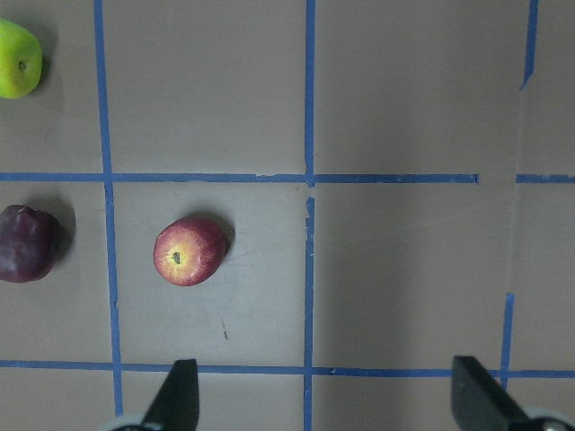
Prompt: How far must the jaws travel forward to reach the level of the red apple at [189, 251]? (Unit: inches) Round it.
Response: 11 in

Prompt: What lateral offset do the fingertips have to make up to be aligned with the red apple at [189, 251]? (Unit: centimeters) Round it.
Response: left 12 cm

